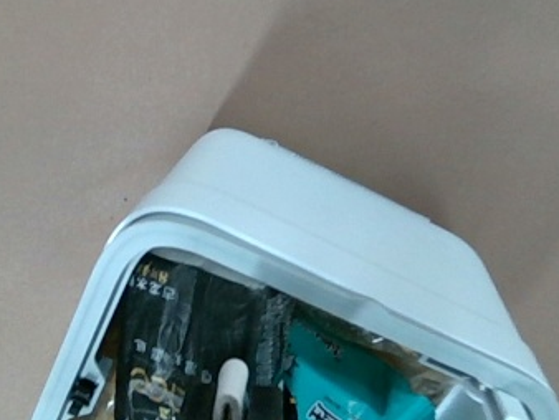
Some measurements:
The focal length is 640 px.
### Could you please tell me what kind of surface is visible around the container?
A plain brown surface.

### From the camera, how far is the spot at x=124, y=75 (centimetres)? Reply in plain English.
From the lens, the spot at x=124, y=75 is about 27.7 centimetres away.

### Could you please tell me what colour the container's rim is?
The container's rim is white.

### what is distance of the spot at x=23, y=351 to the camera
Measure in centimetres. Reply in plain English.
The distance between the lens and the spot at x=23, y=351 is 33.5 centimetres.

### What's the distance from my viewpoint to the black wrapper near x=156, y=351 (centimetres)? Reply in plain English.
In this image, the depth of the black wrapper near x=156, y=351 is roughly 20.4 centimetres.

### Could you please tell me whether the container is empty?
No, the container has packets inside it.

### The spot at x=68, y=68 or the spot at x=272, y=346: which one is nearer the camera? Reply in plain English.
Looking at the spot at x=68, y=68 and the spot at x=272, y=346, what sits nearer the lens is the spot at x=272, y=346.

